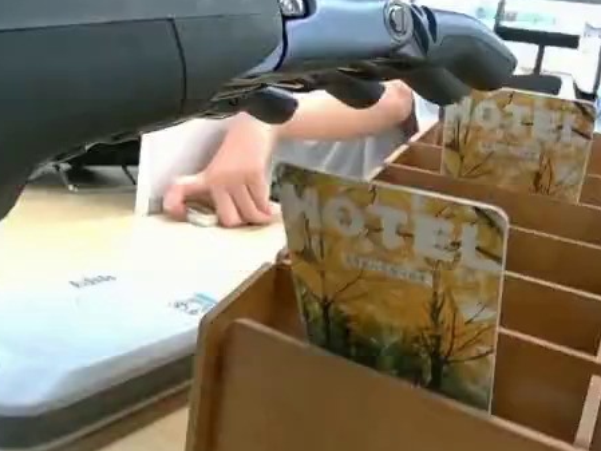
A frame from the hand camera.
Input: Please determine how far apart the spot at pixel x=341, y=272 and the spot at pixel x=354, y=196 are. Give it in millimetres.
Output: 21 mm
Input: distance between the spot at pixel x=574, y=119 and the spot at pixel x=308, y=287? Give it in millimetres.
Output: 101 mm
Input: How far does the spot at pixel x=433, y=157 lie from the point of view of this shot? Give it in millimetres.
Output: 222 mm
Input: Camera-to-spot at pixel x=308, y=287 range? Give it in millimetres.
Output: 136 mm
